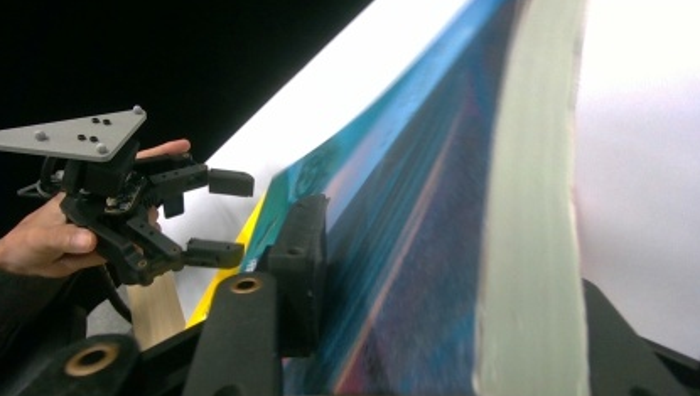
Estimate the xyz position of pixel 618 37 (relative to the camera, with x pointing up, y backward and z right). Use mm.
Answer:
(118, -268, 198)

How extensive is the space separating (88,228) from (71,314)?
0.171m

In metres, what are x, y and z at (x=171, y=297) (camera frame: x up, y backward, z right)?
(-0.107, -0.391, -0.191)

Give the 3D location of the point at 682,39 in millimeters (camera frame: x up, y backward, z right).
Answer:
(105, -242, 220)

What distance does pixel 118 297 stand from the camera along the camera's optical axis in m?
0.409

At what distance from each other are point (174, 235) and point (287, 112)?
195 millimetres

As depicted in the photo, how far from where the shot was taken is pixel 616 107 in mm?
238

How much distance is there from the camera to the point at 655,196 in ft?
0.647

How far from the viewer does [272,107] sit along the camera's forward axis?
474 mm

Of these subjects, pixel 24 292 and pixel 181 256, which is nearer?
pixel 181 256

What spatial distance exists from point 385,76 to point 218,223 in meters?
0.234

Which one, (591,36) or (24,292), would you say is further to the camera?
(24,292)

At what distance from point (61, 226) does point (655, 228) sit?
367 mm

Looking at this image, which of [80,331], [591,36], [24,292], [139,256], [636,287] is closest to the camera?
[636,287]

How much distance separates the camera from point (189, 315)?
330 millimetres

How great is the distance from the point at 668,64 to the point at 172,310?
1.517 feet

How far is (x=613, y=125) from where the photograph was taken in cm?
23.2

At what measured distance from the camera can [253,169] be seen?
41.2 cm

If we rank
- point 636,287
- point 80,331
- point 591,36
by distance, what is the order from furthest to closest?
point 80,331 > point 591,36 > point 636,287

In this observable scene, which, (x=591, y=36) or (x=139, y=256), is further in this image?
(x=591, y=36)

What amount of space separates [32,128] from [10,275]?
13.7cm

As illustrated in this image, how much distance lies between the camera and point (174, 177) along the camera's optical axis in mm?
306

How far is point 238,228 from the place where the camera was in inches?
14.30
